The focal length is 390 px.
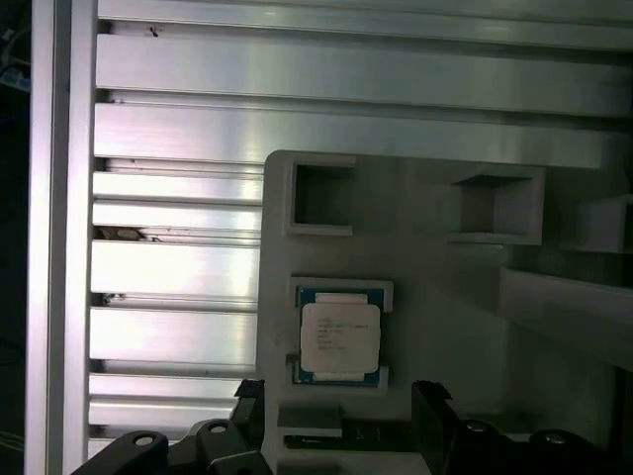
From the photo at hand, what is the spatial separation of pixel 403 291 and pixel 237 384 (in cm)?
11.3

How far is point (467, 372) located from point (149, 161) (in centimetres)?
22.5

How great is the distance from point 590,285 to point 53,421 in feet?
0.963

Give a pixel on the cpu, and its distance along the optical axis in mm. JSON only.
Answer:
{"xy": [340, 340], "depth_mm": 213}

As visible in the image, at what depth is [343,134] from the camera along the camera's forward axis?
0.752ft

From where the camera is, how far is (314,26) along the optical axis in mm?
227

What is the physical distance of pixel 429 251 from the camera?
8.95 inches

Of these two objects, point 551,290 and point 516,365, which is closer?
point 551,290

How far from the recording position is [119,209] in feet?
0.751

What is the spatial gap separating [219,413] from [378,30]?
24.7 cm

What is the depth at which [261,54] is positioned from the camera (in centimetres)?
22.7

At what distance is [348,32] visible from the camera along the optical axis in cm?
22.8

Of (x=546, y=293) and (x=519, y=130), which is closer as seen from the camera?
(x=546, y=293)

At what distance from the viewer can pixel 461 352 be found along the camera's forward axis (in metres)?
0.231

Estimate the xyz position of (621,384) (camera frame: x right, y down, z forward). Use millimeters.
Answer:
(183, 85, 232)

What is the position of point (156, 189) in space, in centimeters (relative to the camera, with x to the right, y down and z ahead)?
(-9.4, -3.1, 22.9)

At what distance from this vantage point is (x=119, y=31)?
226 millimetres
